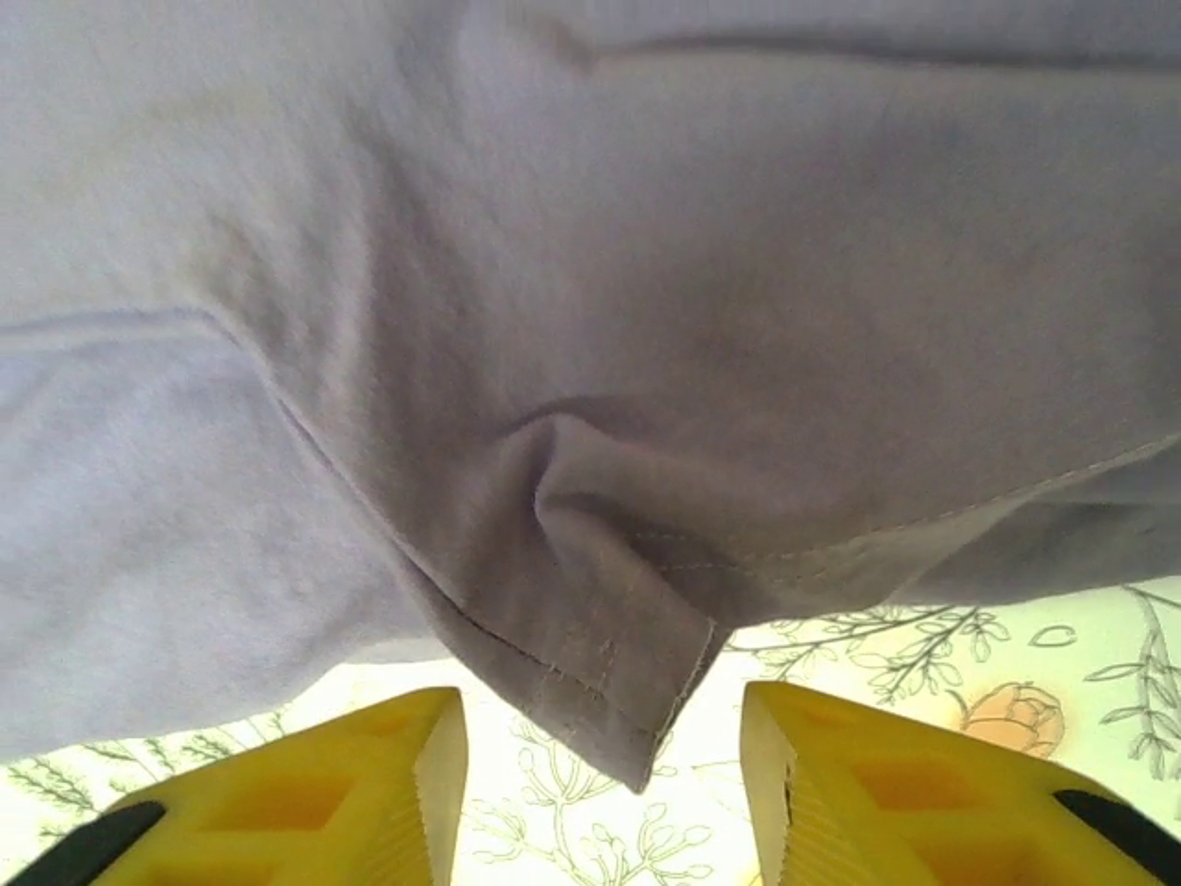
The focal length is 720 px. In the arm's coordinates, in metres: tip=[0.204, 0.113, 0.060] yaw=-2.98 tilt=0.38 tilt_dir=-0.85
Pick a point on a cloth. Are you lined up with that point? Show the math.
Cloth: pixel (633, 331)
Where the gripper would land: (657, 582)
Gap right in the picture ≈ -0.006 m
Gap up in the picture ≈ 0.051 m
Picture right, in the arm's axes = (cos(yaw), sin(yaw)) = (cos(-2.98), sin(-2.98)) = (-0.987, -0.161)
Picture up, in the arm's axes = (-sin(yaw), cos(yaw)) = (0.161, -0.987)
Move = gap right × picture right + gap up × picture up = -0.006 × (-0.987, -0.161) + 0.051 × (0.161, -0.987) = (0.014, -0.049) m
Goal = tip + move = (0.204, 0.113) + (0.014, -0.049) = (0.218, 0.064) m
Length of the move = √(0.014² + (-0.049)²) = 0.051 m
Lined up (within 0.02 m)? 0.051 ≥ 0.02, so no
